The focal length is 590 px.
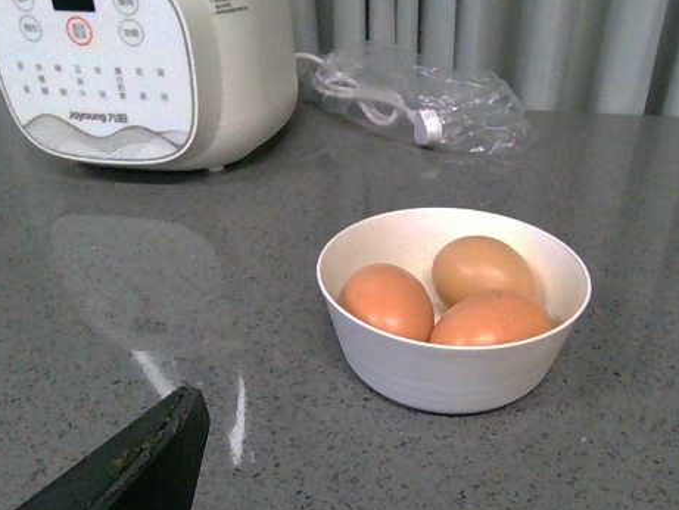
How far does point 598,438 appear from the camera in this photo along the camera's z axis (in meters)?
0.228

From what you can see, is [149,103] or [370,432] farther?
[149,103]

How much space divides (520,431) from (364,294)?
8.6cm

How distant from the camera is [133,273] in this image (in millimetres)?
356

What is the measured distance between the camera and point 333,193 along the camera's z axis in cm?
45.6

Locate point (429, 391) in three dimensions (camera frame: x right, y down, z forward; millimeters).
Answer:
(36, 54, 229)

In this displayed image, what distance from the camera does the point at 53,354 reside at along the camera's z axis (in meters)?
0.290

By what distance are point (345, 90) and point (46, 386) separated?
0.459m

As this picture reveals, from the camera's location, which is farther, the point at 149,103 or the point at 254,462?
the point at 149,103

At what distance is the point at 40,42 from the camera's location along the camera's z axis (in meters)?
0.422

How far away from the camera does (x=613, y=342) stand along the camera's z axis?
282mm

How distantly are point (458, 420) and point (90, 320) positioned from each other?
7.73 inches

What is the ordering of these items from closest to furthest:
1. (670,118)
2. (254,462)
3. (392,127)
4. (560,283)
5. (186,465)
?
(186,465) → (254,462) → (560,283) → (392,127) → (670,118)

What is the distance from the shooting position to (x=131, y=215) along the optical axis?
16.81 inches

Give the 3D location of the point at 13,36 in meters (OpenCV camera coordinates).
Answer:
(-0.224, -0.151, 0.426)

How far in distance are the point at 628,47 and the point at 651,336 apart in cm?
45.8

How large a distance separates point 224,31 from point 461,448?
1.090 ft

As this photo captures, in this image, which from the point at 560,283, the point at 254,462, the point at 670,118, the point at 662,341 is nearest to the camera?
the point at 254,462

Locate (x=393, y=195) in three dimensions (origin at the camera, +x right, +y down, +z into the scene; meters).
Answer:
(0.042, -0.046, 0.452)

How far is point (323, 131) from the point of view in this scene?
59.1cm

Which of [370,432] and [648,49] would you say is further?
[648,49]

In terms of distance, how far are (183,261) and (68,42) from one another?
181 millimetres

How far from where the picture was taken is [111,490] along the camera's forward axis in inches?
2.88
